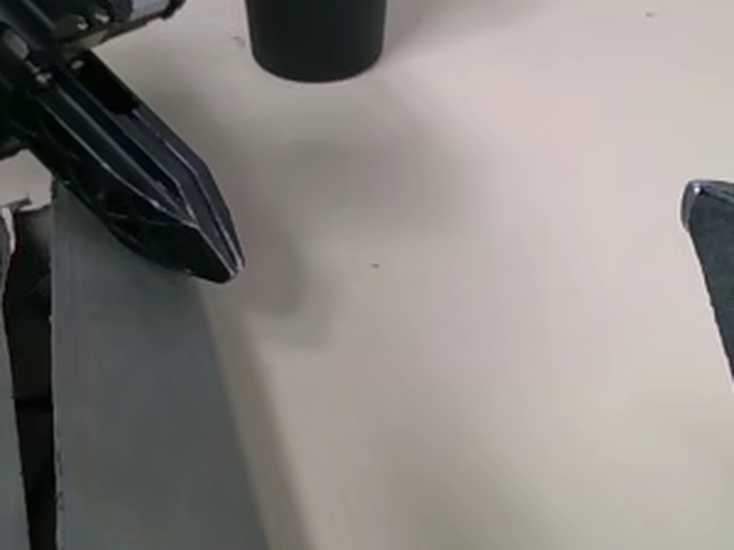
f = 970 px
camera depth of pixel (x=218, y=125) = 39.0 cm.
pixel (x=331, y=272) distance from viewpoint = 30.6 cm.
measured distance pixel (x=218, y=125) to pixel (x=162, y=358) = 17.4 cm.
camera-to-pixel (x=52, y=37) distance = 24.2 cm.
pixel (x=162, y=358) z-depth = 23.7 cm.
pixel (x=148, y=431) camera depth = 21.6 cm.
